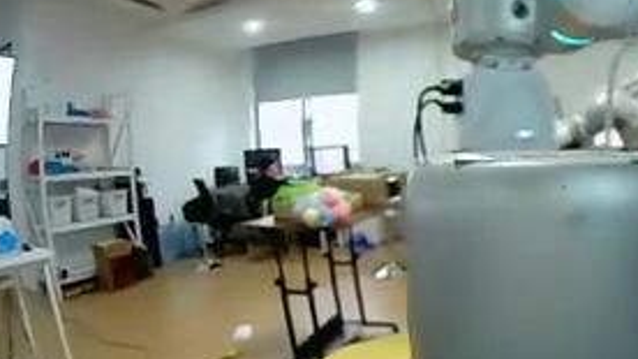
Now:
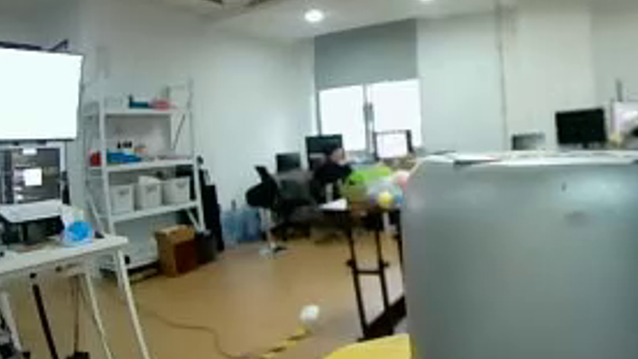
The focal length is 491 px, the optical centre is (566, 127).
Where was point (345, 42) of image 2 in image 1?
[285, 54]
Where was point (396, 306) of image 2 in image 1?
[328, 328]
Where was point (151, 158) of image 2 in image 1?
[89, 169]
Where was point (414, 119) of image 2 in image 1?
[352, 134]
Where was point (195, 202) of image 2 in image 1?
[132, 216]
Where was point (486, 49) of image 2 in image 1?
[425, 64]
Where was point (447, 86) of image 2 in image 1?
[385, 101]
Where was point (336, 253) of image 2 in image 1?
[269, 271]
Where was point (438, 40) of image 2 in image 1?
[377, 54]
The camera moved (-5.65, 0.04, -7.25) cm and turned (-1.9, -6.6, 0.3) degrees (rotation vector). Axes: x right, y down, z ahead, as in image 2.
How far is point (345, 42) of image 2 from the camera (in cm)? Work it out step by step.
Match in image 1: (285, 54)
Lens distortion: too large to triangulate
Depth by eye ≈ 534.8 cm
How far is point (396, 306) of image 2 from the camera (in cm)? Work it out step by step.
Match in image 1: (328, 328)
Lens distortion: too large to triangulate
Depth by eye ≈ 252.0 cm
